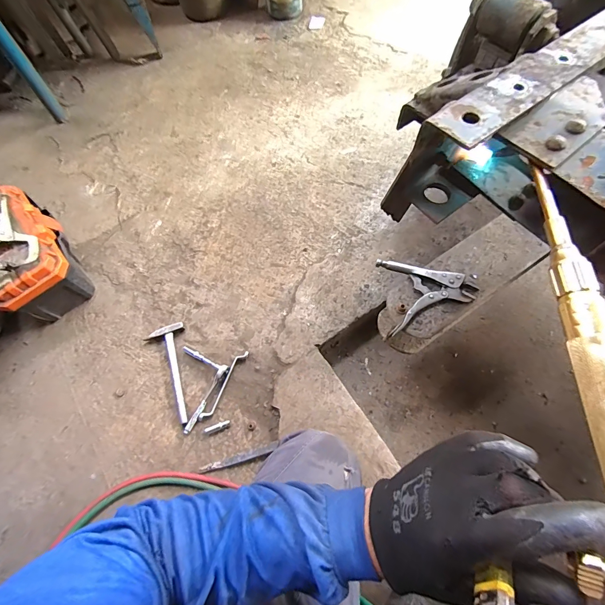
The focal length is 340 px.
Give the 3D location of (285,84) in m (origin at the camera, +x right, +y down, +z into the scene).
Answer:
(-0.072, -0.922, 1.423)

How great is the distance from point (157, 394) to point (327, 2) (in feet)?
6.454

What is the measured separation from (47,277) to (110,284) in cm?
21.3

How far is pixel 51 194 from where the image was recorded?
1237 millimetres

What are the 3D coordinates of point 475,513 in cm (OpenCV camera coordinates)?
(11.0, 13.4, 21.4)

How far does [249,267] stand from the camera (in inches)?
42.30

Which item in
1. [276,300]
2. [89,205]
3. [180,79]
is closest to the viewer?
[276,300]

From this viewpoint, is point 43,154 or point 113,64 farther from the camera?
point 113,64

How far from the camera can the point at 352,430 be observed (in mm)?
853

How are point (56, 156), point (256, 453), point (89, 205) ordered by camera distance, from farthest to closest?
point (56, 156) → point (89, 205) → point (256, 453)

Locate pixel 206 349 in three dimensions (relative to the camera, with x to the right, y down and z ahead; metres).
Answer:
(-0.277, 0.137, 0.975)

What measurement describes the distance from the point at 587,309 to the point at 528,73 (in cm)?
22.6

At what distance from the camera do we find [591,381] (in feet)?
0.707

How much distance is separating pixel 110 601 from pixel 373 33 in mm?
1991

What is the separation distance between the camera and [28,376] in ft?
3.202

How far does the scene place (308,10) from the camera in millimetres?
1633

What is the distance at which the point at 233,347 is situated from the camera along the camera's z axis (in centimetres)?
97.0

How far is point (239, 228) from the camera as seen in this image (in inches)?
44.90

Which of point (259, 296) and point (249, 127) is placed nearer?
point (259, 296)

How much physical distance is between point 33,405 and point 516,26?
4.251 ft

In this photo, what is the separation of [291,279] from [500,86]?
30.84 inches

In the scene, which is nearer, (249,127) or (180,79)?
(249,127)

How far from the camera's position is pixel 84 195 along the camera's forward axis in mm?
1226
